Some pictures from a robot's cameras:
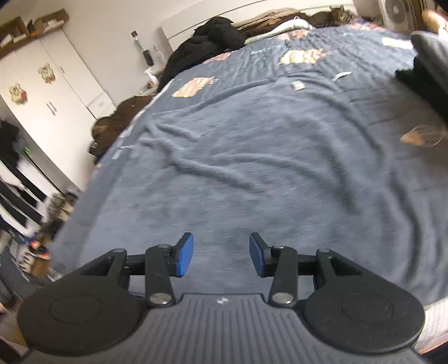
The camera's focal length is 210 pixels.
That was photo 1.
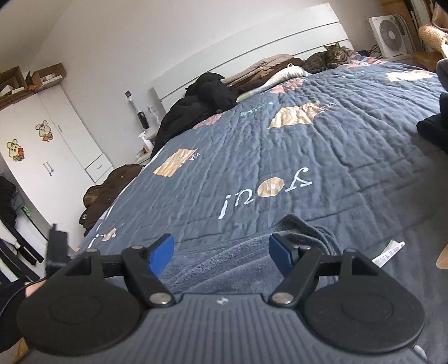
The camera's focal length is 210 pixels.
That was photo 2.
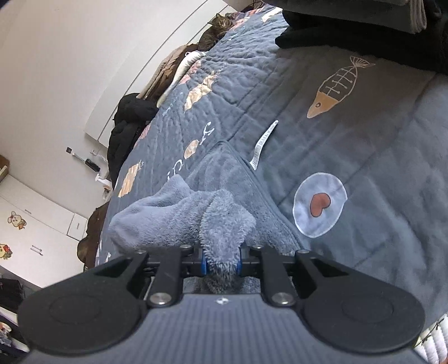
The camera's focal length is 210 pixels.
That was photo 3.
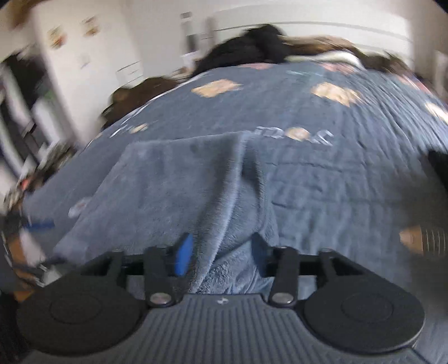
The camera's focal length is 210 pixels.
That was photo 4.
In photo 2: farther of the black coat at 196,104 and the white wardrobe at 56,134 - The white wardrobe
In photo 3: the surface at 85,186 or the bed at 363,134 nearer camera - The bed at 363,134
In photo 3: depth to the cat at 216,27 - 113.6cm
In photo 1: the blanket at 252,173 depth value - 35.4cm
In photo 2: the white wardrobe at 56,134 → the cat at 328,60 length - 259.4cm
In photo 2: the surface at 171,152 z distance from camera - 101.0cm
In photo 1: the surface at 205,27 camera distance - 125.3cm
